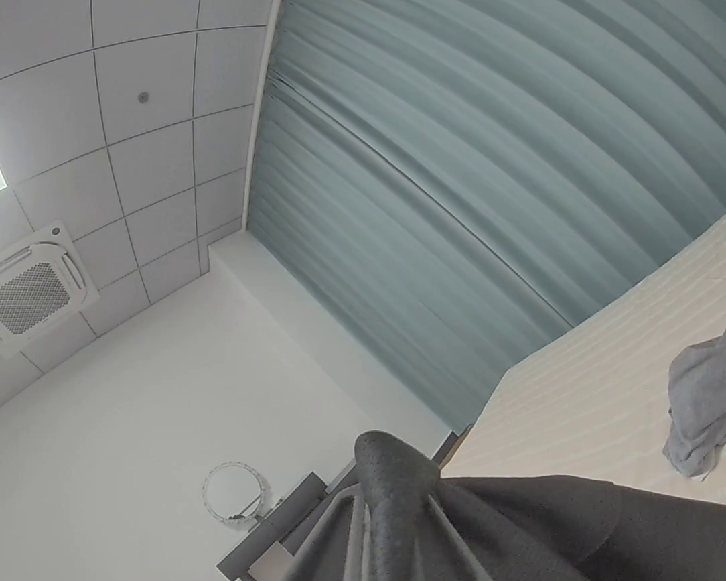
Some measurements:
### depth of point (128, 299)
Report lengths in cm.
279.6 centimeters

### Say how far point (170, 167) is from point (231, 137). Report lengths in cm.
52.8 centimeters

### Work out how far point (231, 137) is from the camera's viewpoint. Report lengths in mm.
2490 millimeters

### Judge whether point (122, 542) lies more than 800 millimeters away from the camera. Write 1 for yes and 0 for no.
1

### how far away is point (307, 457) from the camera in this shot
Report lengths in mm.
2774 millimeters

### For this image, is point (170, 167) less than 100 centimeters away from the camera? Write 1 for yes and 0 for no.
0

